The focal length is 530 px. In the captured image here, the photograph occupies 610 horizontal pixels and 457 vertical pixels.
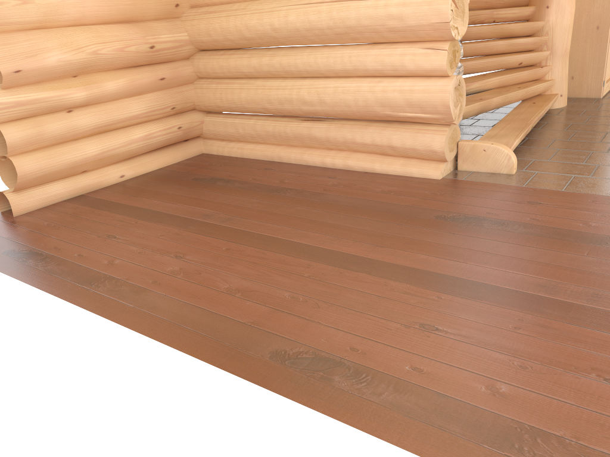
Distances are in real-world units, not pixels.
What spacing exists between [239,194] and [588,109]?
487cm

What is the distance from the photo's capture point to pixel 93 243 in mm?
4048

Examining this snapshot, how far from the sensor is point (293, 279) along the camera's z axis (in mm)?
3224

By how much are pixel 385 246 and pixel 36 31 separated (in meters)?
3.69

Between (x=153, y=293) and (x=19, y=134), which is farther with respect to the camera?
(x=19, y=134)

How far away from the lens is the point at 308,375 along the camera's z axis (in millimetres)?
2365

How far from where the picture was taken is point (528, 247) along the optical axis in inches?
132

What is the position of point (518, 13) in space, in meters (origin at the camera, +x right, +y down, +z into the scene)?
(2.76, -2.79, 6.83)

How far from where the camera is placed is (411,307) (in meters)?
2.81

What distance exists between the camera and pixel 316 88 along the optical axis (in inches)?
206

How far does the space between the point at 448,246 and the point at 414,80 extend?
1.83m

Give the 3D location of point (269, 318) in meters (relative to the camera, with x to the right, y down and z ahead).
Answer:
(-0.19, 0.48, 2.84)

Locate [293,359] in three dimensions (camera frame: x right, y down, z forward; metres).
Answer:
(-0.05, 0.62, 2.48)

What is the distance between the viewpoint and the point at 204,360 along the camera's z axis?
2.54 meters

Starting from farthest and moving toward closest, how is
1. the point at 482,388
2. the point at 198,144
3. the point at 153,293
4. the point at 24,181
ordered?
the point at 198,144 > the point at 24,181 > the point at 153,293 > the point at 482,388

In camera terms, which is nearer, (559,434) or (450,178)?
(559,434)

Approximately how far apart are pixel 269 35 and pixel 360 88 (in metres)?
1.12

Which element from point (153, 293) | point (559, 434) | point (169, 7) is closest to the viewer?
point (559, 434)

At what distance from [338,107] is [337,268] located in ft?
7.62

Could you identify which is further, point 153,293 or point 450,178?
point 450,178

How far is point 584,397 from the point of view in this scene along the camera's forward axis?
2.09 meters

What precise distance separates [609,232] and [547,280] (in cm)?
84

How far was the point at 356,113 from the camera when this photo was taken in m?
5.07
